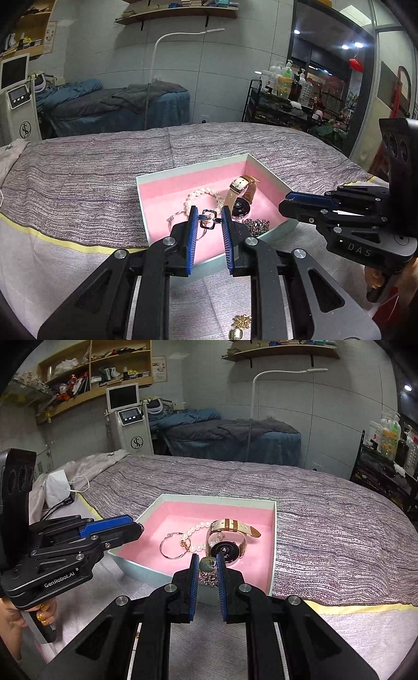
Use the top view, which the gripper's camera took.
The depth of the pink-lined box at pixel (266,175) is 251mm.
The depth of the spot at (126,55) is 1236mm.
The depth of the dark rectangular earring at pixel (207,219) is 122mm.
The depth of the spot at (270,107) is 786mm.
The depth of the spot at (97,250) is 149mm.
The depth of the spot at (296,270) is 54mm.
